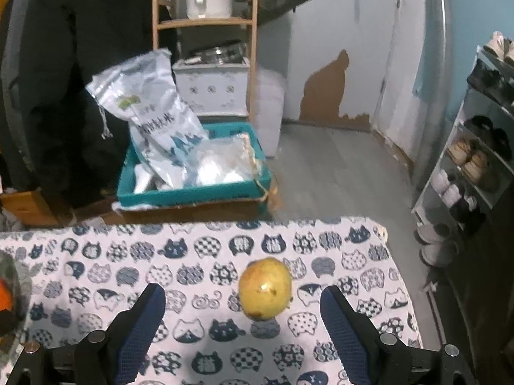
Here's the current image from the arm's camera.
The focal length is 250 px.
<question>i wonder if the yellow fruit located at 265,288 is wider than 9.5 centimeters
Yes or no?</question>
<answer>no</answer>
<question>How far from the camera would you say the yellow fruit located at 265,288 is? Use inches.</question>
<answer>About 11 inches from the camera.</answer>
